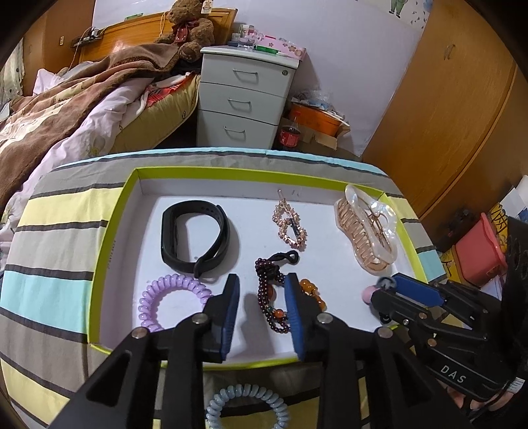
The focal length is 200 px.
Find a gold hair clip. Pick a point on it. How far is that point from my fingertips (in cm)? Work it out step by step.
Where the fingertips would meet: at (260, 280), depth ≈ 13.1 cm
Gold hair clip: at (283, 207), depth ≈ 19.3 cm
Forward = object depth - fingertip depth = 19.3 - 13.1 = 6.2 cm
Right of the fingertips ≈ 2.2 cm
Down from the fingertips ≈ -5.3 cm
Distance = √(forward² + right² + down²) = √(6.2² + 2.2² + (-5.3)²) = 8.4 cm
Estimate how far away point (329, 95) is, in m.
0.986
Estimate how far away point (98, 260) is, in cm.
9.8
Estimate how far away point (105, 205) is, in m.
0.156
